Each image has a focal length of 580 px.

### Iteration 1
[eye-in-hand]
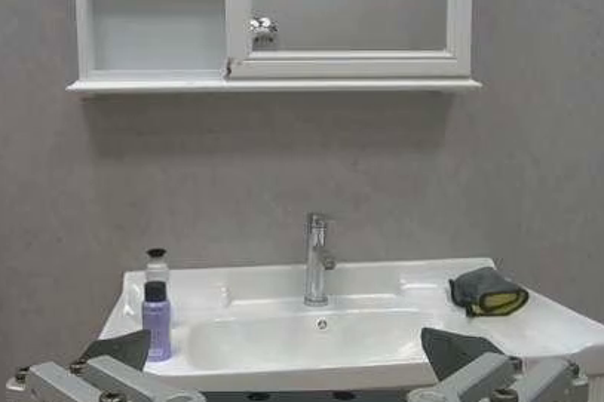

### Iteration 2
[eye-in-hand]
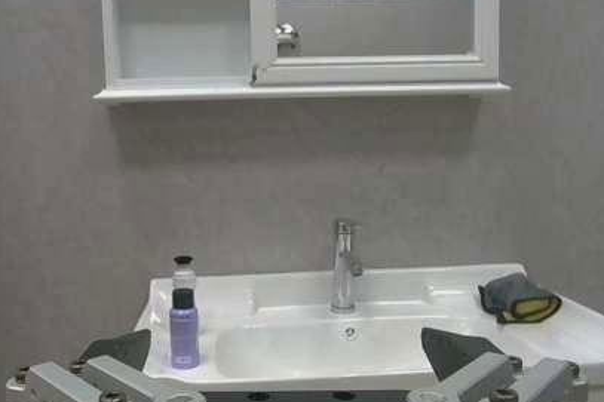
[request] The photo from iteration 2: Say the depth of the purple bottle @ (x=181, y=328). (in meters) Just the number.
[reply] 0.890
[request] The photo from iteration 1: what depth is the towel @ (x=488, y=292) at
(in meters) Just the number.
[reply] 1.108
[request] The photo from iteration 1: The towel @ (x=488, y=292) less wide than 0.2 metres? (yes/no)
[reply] Yes
